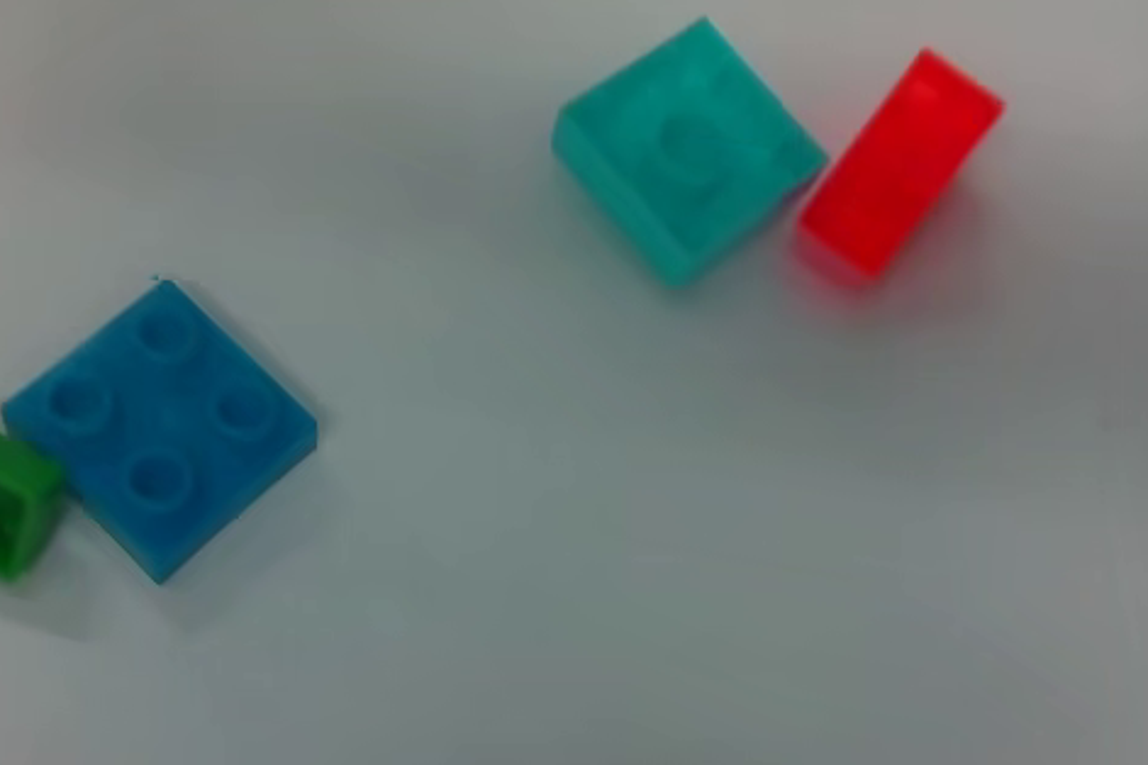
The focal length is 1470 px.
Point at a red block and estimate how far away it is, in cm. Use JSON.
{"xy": [939, 113], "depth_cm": 22.9}
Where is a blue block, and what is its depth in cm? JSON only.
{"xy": [169, 430], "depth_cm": 20.6}
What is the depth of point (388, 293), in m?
0.230
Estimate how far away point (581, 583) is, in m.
0.219
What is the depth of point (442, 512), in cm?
21.9
